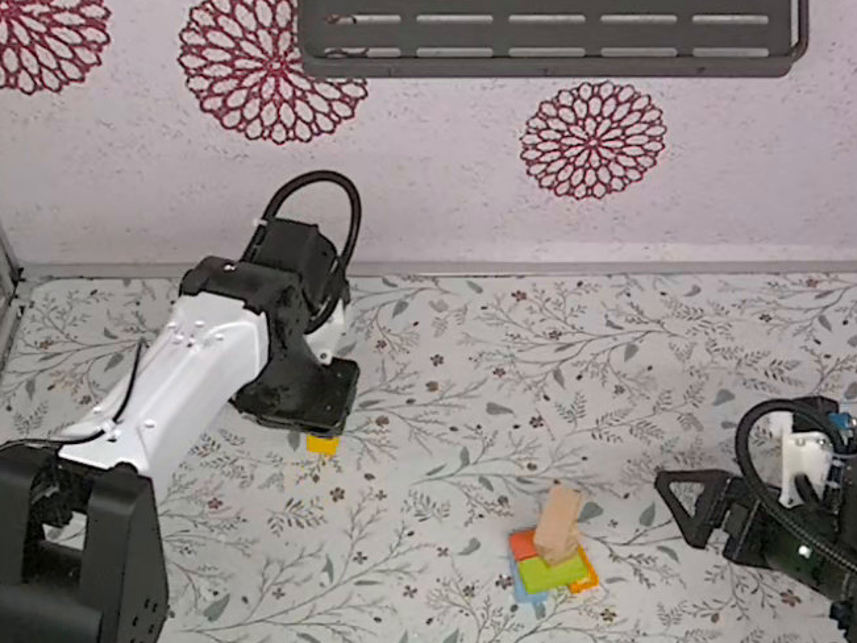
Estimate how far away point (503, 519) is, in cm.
101.5
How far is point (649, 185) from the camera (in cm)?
120.5
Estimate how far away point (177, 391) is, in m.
0.606
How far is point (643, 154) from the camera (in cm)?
116.7
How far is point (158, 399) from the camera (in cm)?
59.6
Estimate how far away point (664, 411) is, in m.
1.106
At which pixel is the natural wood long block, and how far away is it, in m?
(557, 531), 0.890 m
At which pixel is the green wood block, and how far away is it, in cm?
(539, 576), 94.7 cm
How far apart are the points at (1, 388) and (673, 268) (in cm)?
83.7
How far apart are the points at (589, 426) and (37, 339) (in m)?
0.659
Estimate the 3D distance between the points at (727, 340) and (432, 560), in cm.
46.0
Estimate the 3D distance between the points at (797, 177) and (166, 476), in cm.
90.4
